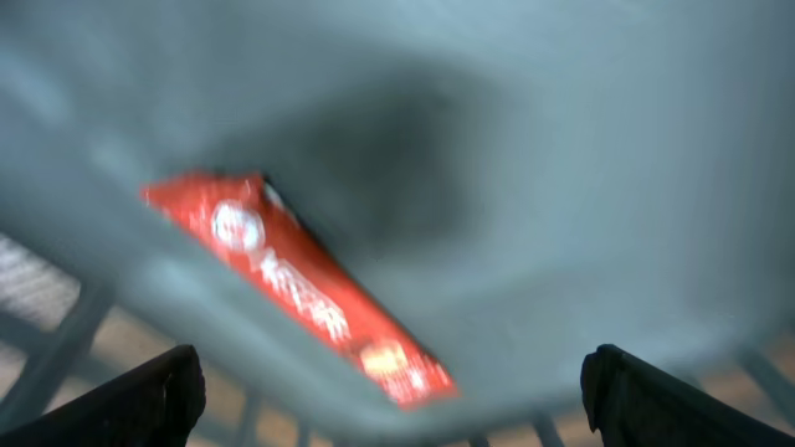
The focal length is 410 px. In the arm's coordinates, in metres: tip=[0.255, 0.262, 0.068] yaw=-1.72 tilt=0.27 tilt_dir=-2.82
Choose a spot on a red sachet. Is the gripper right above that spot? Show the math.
Red sachet: at (230, 211)
Where the gripper would land: (378, 226)
Gap right in the image ≈ -0.042 m
Gap up in the image ≈ 0.016 m
Image right, in the arm's axes = (cos(yaw), sin(yaw)) = (cos(-1.72), sin(-1.72)) = (-0.149, -0.989)
Image up, in the arm's axes = (-sin(yaw), cos(yaw)) = (0.989, -0.149)
Move = gap right · image right + gap up · image up = -0.042 · (-0.149, -0.989) + 0.016 · (0.989, -0.149) = (0.022, 0.039) m
New position = tip + move = (0.255, 0.262) + (0.022, 0.039) = (0.277, 0.301) m
Length of the move = √(0.022² + 0.039²) = 0.045 m
Lined up (within 0.02 m)? 0.045 ≥ 0.02, so no
